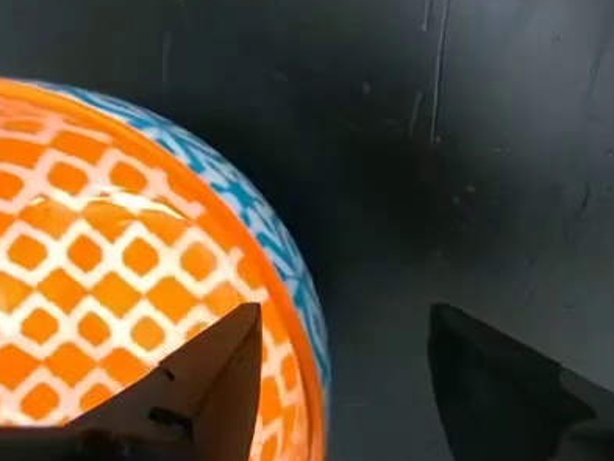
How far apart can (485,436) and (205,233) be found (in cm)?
9.5

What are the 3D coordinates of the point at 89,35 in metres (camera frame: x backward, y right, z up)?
(-0.150, -0.065, 0.058)

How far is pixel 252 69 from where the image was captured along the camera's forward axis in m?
0.142

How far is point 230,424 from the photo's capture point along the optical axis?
0.076 metres

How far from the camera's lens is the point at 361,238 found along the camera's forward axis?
0.480 ft

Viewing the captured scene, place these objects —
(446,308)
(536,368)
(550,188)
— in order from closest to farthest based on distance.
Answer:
(536,368), (446,308), (550,188)

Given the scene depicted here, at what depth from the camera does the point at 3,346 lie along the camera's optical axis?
0.506 feet

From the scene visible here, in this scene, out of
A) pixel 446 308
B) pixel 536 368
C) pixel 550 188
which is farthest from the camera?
pixel 550 188

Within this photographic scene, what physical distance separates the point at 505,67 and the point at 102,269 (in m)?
0.127

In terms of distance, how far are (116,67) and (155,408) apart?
0.392 feet

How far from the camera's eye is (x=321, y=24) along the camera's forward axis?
0.136 m

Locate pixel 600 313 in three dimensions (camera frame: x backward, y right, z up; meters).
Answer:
(-0.137, 0.078, -0.022)

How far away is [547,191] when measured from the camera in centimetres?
13.3

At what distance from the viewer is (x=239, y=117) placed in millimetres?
146

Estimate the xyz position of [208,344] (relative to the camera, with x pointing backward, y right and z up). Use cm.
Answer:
(-8.2, -1.6, -1.9)

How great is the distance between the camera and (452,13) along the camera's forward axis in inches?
5.07

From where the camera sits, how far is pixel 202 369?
73 millimetres

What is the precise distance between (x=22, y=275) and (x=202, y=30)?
0.304ft

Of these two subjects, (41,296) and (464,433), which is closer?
(464,433)

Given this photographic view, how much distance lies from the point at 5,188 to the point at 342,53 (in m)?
0.102

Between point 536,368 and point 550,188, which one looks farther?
point 550,188

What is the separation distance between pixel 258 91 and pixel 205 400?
0.100m

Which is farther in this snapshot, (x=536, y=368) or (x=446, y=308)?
(x=446, y=308)
